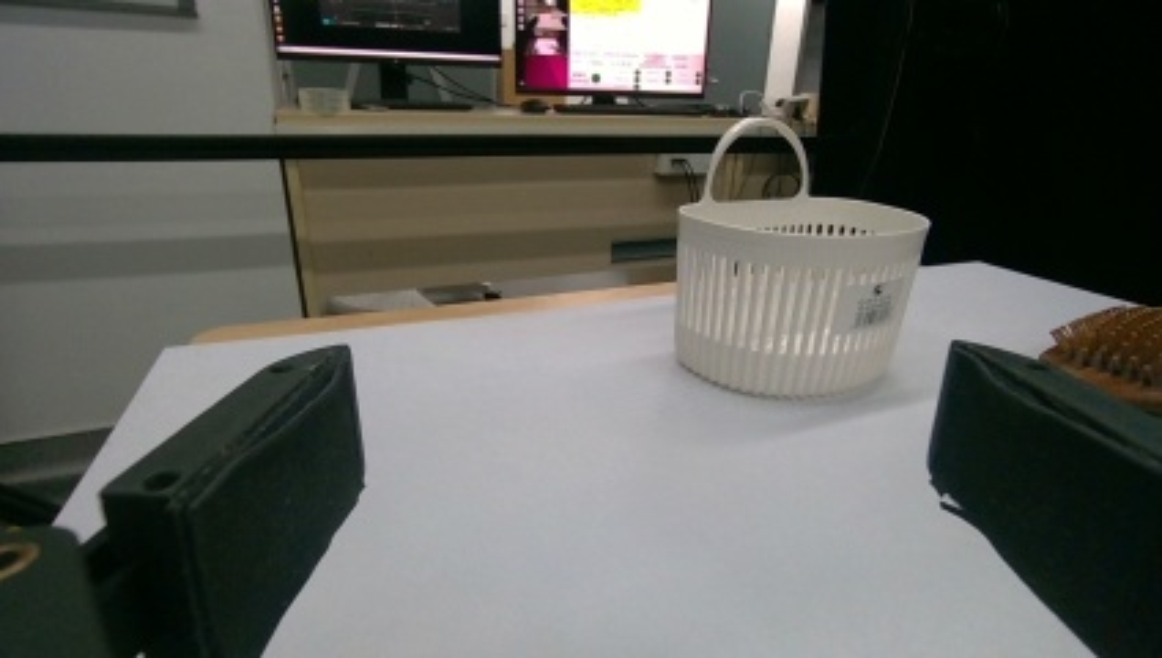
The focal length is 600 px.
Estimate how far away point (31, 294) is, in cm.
116.8
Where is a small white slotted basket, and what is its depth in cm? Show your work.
Position in the image: (796, 267)
Edges: (679, 233), (906, 299)
Apparent size = √((906 − 679)² + (299 − 233)²) = 236 px
Actual size ≈ 13.9 cm
Depth = focal length × actual size ÷ apparent size = 600 × 13.9 ÷ 236 = 35.3 cm
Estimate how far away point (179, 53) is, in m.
1.125
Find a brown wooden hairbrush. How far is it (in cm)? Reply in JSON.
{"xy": [1108, 349], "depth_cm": 37.9}
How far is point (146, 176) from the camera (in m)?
1.182
